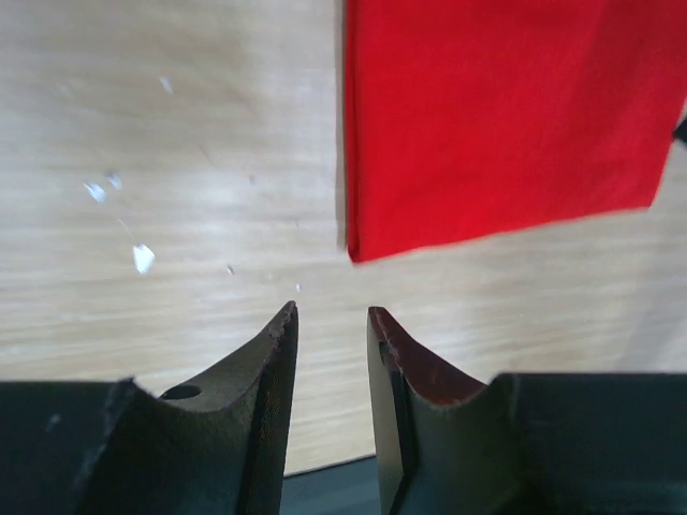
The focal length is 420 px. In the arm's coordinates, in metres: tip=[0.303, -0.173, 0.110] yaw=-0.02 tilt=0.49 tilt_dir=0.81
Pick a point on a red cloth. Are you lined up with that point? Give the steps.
Red cloth: pixel (501, 115)
Where the gripper would land: (273, 206)
Error right in the image ≈ 0.133 m
Error up in the image ≈ 0.043 m
Image right, in the arm's axes = (cos(yaw), sin(yaw)) = (cos(-0.02), sin(-0.02)) = (1.000, -0.020)
Image up, in the arm's axes = (-sin(yaw), cos(yaw)) = (0.020, 1.000)
Move = error right × image right + error up × image up = 0.133 × (1.000, -0.020) + 0.043 × (0.020, 1.000) = (0.134, 0.040) m
Goal = tip + move = (0.303, -0.173) + (0.134, 0.040) = (0.437, -0.133) m
Distance to move = √(0.134² + 0.040²) = 0.140 m
Lined up (within 0.02 m)? 0.140 ≥ 0.02, so no
